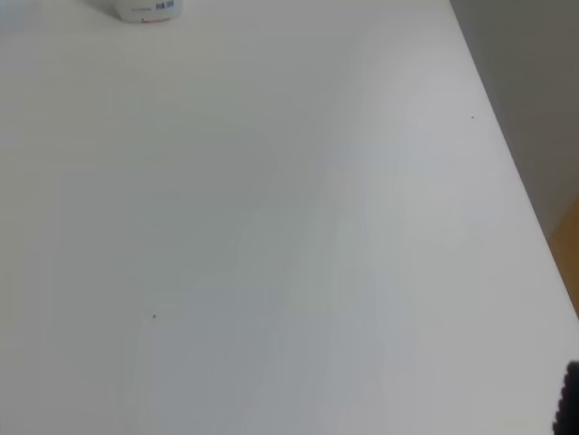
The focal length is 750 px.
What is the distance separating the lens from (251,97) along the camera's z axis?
0.528 meters

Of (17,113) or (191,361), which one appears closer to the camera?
(191,361)

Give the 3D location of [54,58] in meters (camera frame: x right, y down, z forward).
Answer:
(-0.168, -0.114, 0.536)

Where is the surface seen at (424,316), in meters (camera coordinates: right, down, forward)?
(0.077, 0.056, 0.428)

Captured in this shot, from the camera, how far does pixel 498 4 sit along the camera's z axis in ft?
2.788

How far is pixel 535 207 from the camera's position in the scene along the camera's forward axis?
4.140 feet

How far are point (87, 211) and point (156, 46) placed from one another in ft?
0.526

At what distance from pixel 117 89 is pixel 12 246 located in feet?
0.474

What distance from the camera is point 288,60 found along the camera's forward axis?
55.5 cm

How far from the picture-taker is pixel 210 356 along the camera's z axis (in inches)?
15.78

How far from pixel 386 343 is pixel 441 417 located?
0.159ft

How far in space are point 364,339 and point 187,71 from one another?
24.1cm

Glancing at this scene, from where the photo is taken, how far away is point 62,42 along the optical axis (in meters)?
0.547

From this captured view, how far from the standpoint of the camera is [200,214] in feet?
1.507

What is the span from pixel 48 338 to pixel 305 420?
0.473 ft

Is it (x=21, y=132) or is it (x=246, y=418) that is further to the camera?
(x=21, y=132)

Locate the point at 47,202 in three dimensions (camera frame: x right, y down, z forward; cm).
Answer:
(-14.8, -0.9, 45.5)

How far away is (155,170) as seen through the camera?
47.8 centimetres

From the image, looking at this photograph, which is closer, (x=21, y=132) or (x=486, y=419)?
(x=486, y=419)

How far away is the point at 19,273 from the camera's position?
0.423 metres

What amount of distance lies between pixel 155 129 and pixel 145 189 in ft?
0.174
